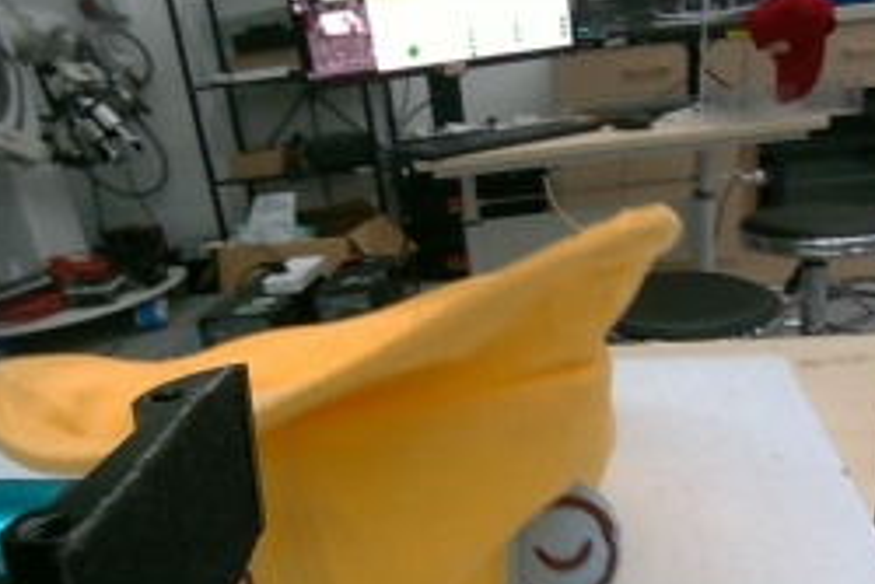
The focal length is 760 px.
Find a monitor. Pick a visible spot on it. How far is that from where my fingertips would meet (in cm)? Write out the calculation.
Where the fingertips would meet: pixel (550, 417), depth ≈ 11.2 cm
Monitor: pixel (400, 15), depth ≈ 166.5 cm
Forward = object depth - fingertip depth = 166.5 - 11.2 = 155.3 cm
Right of the fingertips ≈ -20.5 cm
Down from the fingertips ≈ -79.2 cm
Straight-line distance = √(forward² + right² + down²) = √(155.3² + (-20.5)² + (-79.2)²) = 175.5 cm
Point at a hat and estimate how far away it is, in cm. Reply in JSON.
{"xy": [792, 22], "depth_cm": 140.6}
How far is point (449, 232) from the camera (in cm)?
286.6
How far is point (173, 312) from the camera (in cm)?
304.5
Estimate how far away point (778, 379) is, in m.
0.39
